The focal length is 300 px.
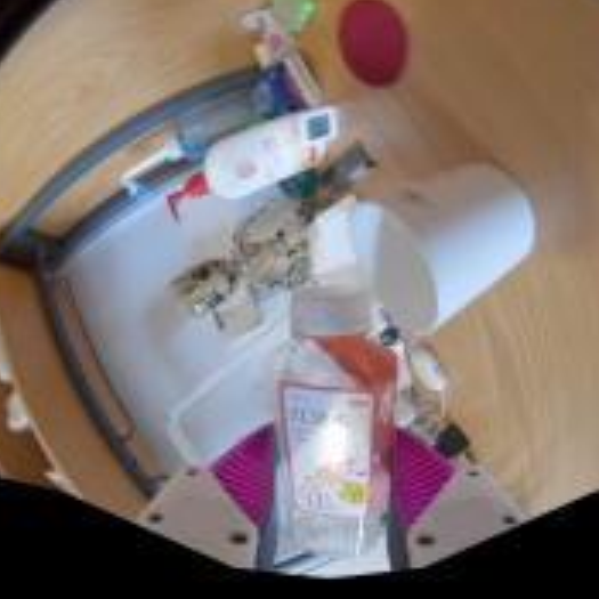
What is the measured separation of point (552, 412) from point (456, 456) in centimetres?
22.5

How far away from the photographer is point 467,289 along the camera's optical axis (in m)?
0.120

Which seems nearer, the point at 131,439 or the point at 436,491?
the point at 436,491

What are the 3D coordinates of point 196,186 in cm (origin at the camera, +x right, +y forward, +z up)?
(-11.5, 29.9, 12.3)

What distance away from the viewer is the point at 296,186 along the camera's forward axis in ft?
1.344

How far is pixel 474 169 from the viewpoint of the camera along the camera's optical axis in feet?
0.446

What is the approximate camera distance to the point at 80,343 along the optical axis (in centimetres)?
44.0

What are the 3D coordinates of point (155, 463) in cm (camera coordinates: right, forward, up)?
(-29.7, 47.8, -32.1)

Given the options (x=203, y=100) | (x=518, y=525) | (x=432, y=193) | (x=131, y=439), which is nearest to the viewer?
(x=518, y=525)

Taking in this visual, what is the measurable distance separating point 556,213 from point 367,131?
18.2 cm

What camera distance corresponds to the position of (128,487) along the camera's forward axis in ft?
1.136

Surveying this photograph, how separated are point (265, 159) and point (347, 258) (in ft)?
0.471

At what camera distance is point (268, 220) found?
1.350 feet

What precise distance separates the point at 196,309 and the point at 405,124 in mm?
314

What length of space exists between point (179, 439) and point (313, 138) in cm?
47.0

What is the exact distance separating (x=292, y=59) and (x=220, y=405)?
0.542 meters

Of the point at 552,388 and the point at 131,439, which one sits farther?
the point at 131,439

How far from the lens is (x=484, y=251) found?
4.60 inches

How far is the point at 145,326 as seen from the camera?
506 millimetres

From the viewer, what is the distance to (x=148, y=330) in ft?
1.663

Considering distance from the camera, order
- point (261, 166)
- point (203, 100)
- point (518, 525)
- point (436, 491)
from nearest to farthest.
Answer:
point (518, 525), point (436, 491), point (261, 166), point (203, 100)

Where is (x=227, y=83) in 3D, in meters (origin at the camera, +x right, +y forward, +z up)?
(-0.107, 0.322, 0.295)

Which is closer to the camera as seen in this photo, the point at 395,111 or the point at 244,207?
the point at 395,111
